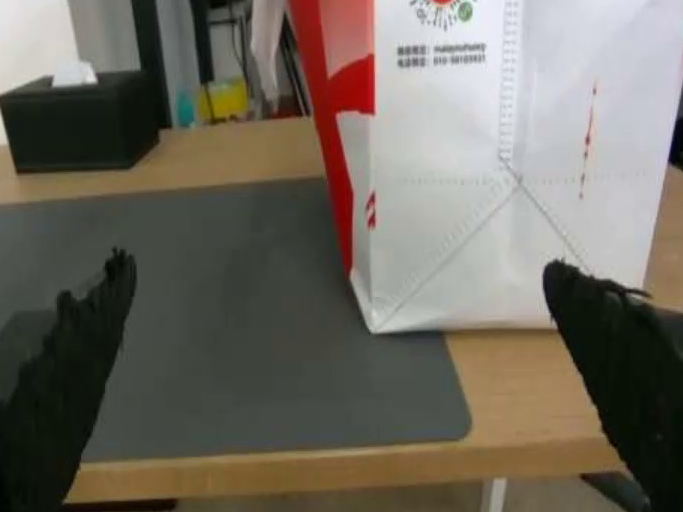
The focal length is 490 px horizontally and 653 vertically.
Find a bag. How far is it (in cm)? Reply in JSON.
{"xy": [497, 113], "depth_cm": 33.6}
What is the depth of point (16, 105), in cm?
73.6
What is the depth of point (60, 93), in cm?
72.8
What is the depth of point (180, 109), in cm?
116.7
